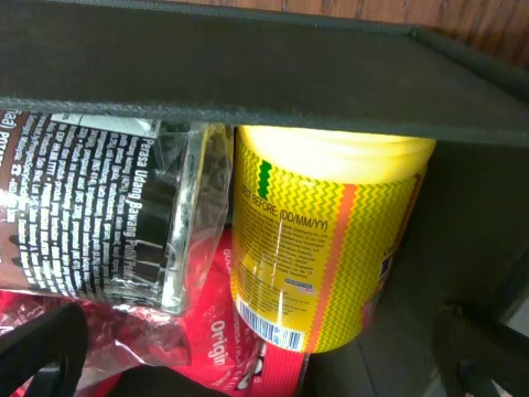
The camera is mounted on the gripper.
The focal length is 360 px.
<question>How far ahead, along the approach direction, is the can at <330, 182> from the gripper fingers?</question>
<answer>11 millimetres.</answer>
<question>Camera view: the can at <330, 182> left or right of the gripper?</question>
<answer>Right.</answer>
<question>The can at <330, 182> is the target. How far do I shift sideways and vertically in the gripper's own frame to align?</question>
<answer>Right by 18 millimetres and up by 37 millimetres.</answer>
